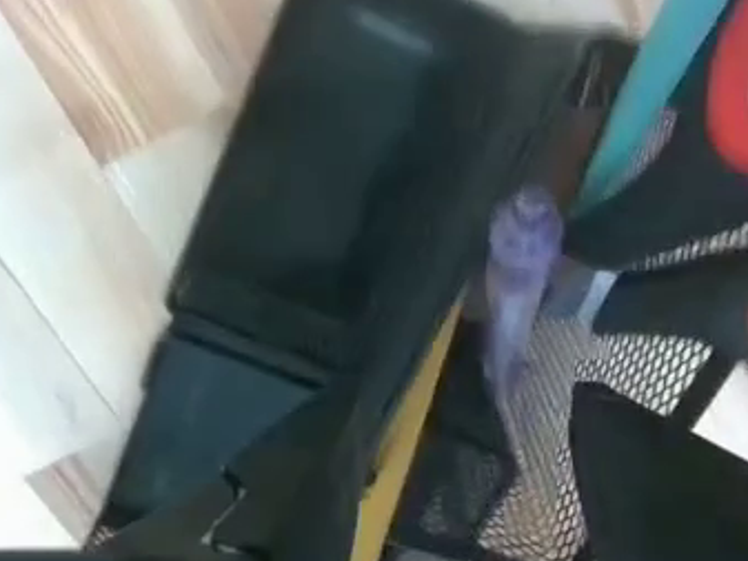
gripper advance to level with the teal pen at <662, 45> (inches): 0.5
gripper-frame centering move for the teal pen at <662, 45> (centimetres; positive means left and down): -2.7, -5.2
